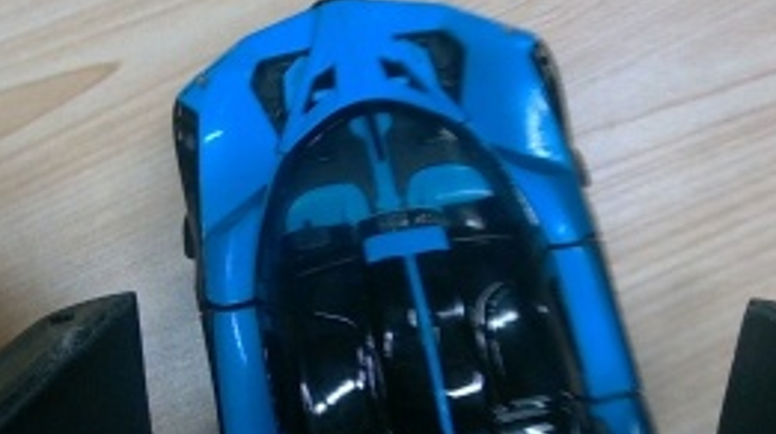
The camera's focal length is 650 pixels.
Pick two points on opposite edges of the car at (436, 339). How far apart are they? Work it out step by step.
True size ≈ 5.4 cm
Edges: (212, 371), (618, 315)
Size in the image = √((618 - 212)² + (371 - 315)²) = 410 px
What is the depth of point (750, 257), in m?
0.127
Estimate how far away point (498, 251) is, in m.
0.086
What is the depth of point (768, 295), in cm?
12.4
